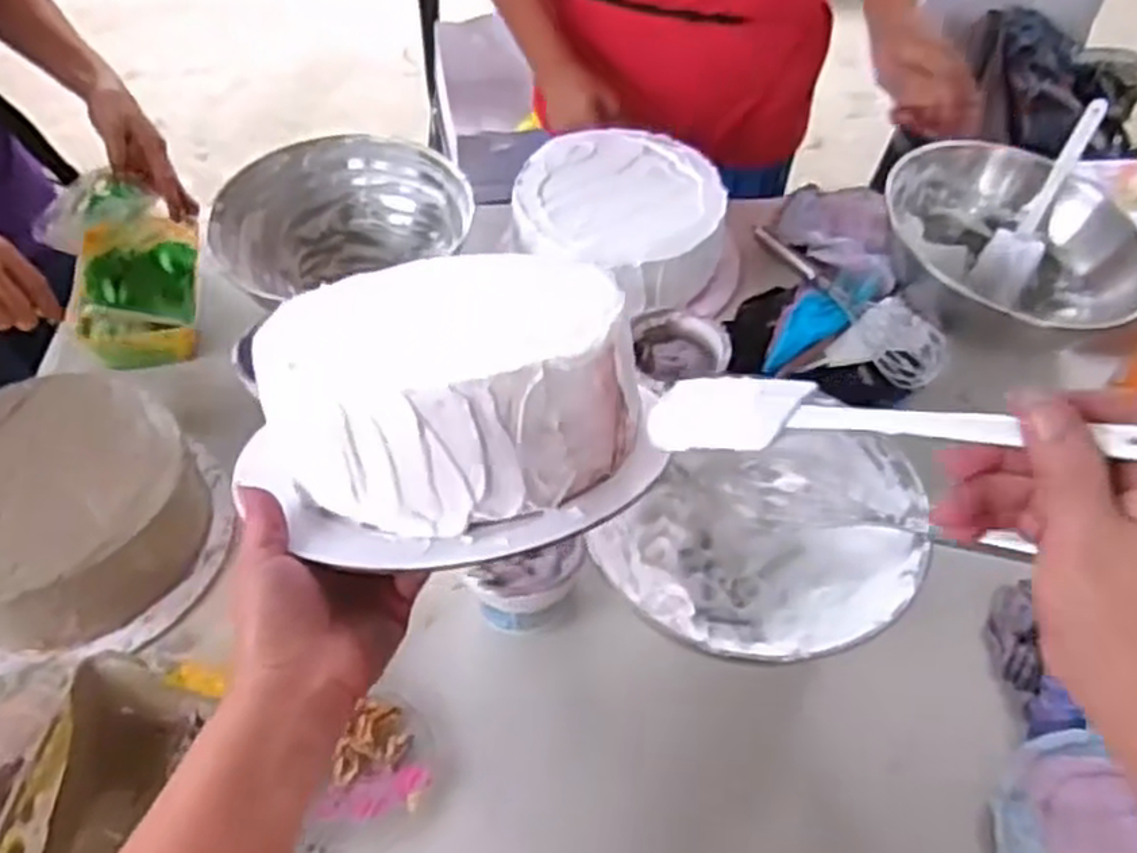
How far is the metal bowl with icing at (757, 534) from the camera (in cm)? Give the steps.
Edge pixels: (589, 555), (927, 498)
Physical size ~ 25.3 cm
Size in pixels = sqrt((927 - 589)**2 + (555 - 498)**2) = 343 px
Focal length ~ 940 px
Distance = focal length * physical size / size in pixels = 940 * 25.3 / 343 = 69.3 cm
